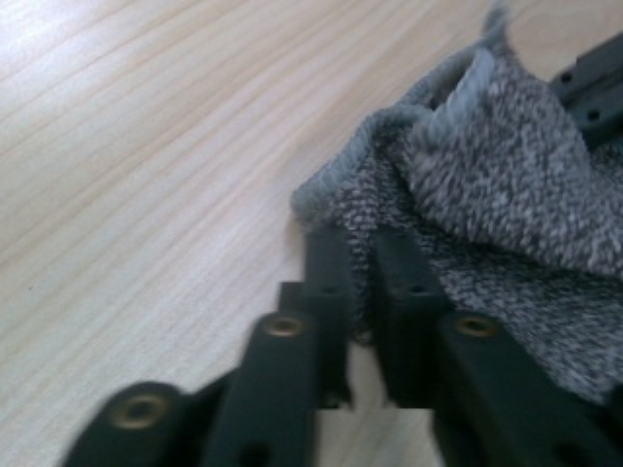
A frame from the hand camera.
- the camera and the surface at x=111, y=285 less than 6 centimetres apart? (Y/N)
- N
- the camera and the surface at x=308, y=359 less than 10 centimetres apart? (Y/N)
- Y
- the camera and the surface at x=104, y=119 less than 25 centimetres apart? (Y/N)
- Y
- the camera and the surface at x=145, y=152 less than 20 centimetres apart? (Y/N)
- Y
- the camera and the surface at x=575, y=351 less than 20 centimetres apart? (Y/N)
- Y
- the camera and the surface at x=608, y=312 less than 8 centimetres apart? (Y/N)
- N
